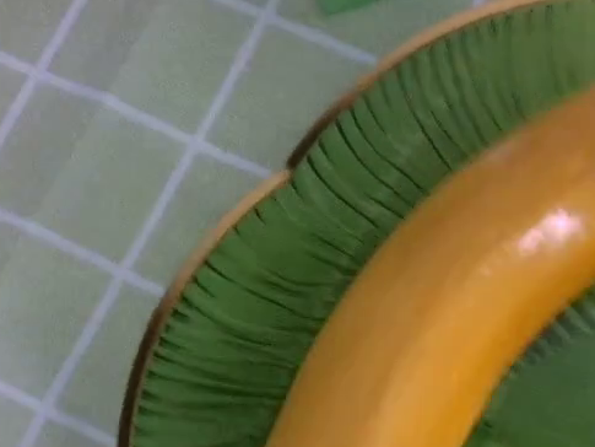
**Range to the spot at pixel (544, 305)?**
Close to 8.4 inches.

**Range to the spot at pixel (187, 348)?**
Close to 9.3 inches.

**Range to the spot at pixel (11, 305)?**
Close to 10.9 inches.

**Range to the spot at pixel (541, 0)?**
Close to 10.0 inches.

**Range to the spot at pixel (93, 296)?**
Close to 11.0 inches.

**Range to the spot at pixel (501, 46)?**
Close to 9.9 inches.

